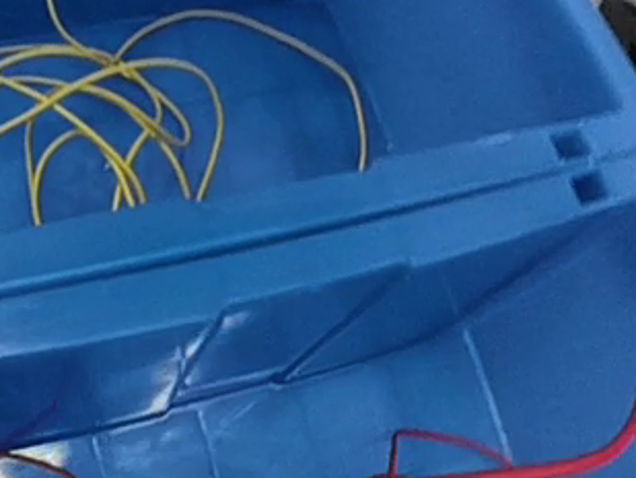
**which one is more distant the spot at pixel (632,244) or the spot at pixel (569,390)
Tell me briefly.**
The spot at pixel (569,390), I'd say.

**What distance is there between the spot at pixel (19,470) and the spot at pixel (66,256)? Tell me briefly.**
Around 11.4 cm.

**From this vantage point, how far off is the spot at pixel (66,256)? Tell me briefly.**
Estimated at 11.0 cm.

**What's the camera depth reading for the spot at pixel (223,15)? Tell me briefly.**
Around 27.3 cm.

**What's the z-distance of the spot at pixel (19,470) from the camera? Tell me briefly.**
I'd estimate 18.9 cm.

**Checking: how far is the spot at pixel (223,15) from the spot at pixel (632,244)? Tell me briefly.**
I'd say 18.4 cm.

